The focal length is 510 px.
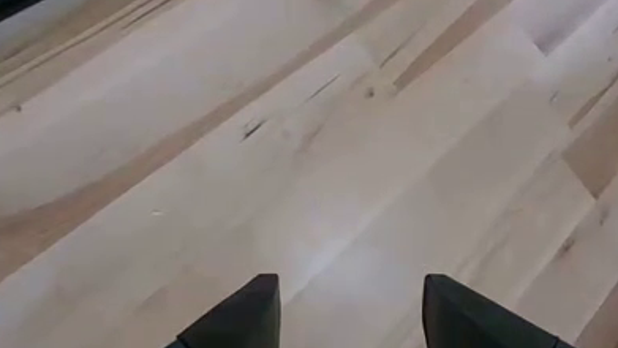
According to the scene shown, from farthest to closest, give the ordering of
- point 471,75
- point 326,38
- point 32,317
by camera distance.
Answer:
point 471,75
point 326,38
point 32,317

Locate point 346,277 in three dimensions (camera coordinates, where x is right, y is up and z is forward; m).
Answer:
(0.019, -0.053, 0.257)

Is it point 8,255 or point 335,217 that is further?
point 335,217

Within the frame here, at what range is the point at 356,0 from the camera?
305 mm

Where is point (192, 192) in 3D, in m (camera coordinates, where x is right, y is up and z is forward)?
(-0.055, -0.009, 0.243)

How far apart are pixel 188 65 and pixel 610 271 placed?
280 mm

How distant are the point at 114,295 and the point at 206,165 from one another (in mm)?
73

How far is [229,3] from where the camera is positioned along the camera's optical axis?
277 mm

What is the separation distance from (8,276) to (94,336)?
0.042m

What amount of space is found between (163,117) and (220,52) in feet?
0.153

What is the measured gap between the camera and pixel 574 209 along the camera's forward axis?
1.045 ft

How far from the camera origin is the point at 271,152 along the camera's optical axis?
0.262m

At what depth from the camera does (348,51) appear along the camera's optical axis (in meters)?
0.294

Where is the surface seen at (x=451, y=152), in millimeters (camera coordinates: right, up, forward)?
(83, 12, 299)

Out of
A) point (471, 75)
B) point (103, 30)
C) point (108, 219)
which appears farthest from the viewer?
point (471, 75)

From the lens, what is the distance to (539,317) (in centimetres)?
28.8

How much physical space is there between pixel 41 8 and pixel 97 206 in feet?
0.319

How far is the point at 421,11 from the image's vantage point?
1.047 feet

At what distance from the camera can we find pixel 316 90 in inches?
11.03

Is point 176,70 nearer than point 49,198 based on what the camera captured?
No

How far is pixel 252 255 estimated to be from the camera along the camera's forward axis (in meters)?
0.244

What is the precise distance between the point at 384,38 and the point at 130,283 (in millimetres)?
195

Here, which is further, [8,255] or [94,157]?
[94,157]
